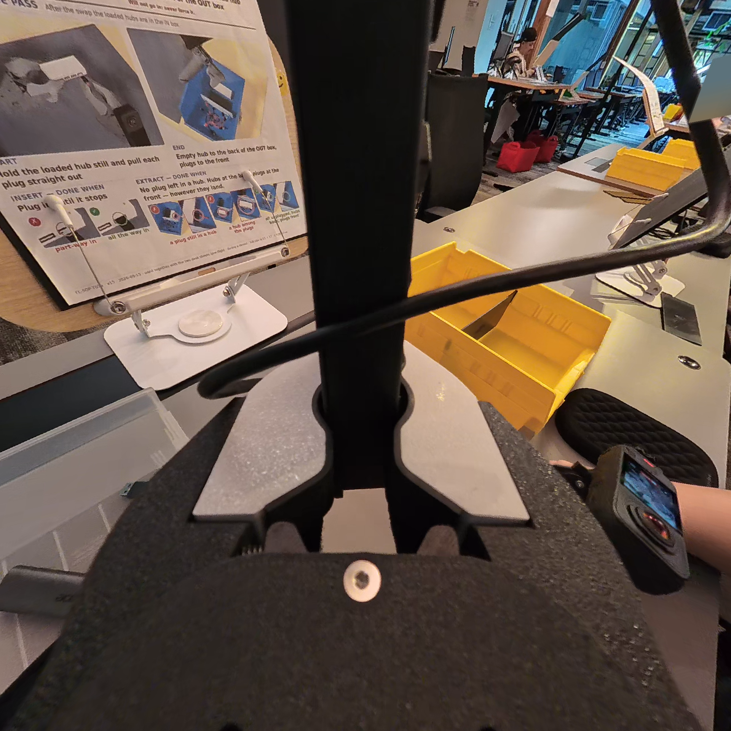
* **estimated depth of the white stand located at (x=251, y=314):** 0.510 metres
* **closer to camera (the long black hub located at (x=356, y=198) vs point (x=467, y=166)):** the long black hub located at (x=356, y=198)
* **greater camera distance (point (x=44, y=404), point (x=114, y=439)):** point (x=44, y=404)
* **how much farther point (x=559, y=241) is than point (x=628, y=519):** 0.783 metres
